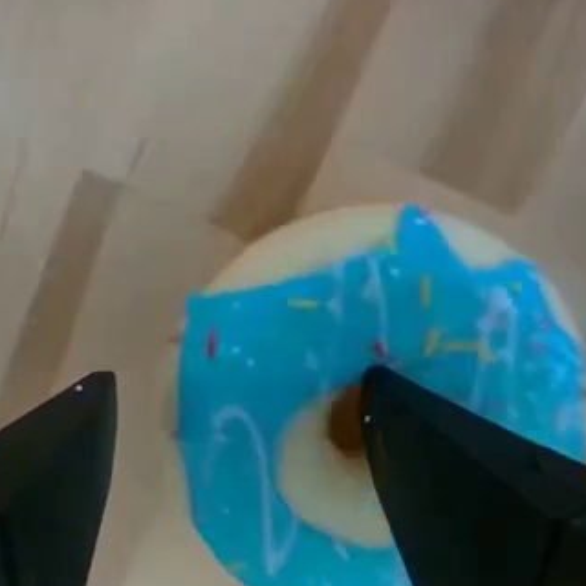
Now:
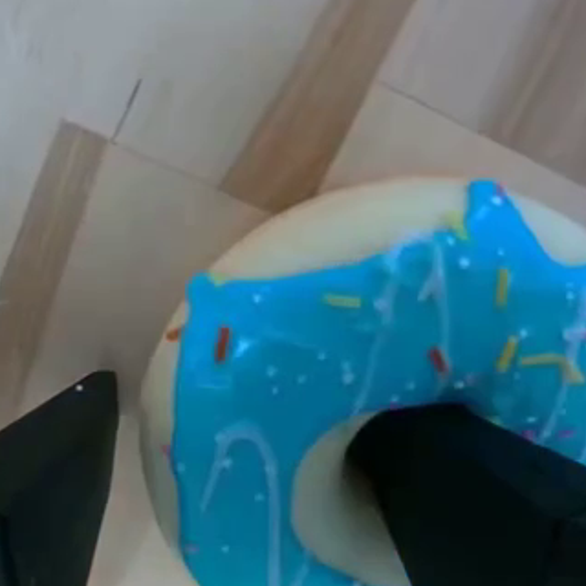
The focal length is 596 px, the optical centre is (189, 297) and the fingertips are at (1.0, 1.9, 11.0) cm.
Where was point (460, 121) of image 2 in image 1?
[401, 165]
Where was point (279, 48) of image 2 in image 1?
[249, 116]
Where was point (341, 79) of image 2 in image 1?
[304, 138]
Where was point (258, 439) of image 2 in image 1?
[245, 417]
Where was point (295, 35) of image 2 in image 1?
[263, 105]
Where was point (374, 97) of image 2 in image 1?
[334, 149]
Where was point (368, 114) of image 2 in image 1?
[330, 162]
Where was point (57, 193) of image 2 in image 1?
[80, 225]
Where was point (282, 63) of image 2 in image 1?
[253, 126]
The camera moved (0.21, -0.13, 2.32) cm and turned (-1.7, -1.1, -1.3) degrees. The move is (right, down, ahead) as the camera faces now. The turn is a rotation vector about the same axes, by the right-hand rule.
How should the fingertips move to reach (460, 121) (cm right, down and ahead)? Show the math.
Same point in image 1: (401, 165)
Lens distortion: small
With the camera's turn undone = (401, 165) rotated by (1.7, 1.1, 1.3) degrees = (419, 150)
Parallax in x = 419 - 460 = -41 px
Pixels from centre = 419 - 189 = 230 px
Depth = (focal length * move right - pixels from centre * move ahead) / parallax = (596 * 0.21 - 230 * 2.32) / (-41) = (125.16 - 533.6) / (-41) = -408.44 / (-41) = 10.0 cm
Right of the camera = (x - centre x) * depth / focal length = (460 - 189) * 10.0 / 596 = 4.5 cm
Down from the camera = (y - centre y) * depth / focal length = (121 - 297) * 10.0 / 596 = -3.0 cm
From the fingertips = (right, down, depth) - fingertips = (4.5, -3.0, 10.0) - (1.0, 1.9, 11.0) = (3.5, -4.9, -1.0) cm
Between the fingers? no
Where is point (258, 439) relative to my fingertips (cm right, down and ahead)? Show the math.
Same point in image 1: (245, 417)
Lens distortion: small
With the camera's turn undone = (245, 417) rotated by (1.7, 1.1, 1.3) degrees = (254, 400)
Parallax in y = 400 - 439 = -39 px
Pixels from centre = 400 - 297 = 103 px
Depth = (focal length * move down - pixels from centre * move ahead) / parallax = (596 * (-0.13) - 103 * 2.32) / (-39) = (-77.48 - 238.96) / (-39) = -316.44 / (-39) = 8.1 cm
Right of the camera = (x - centre x) * depth / focal length = (258 - 189) * 8.1 / 596 = 0.9 cm
Down from the camera = (y - centre y) * depth / focal length = (439 - 297) * 8.1 / 596 = 1.9 cm
From the fingertips = (right, down, depth) - fingertips = (0.9, 1.9, 8.1) - (1.0, 1.9, 11.0) = (-0.1, 0.0, -2.9) cm
Between the fingers? maybe
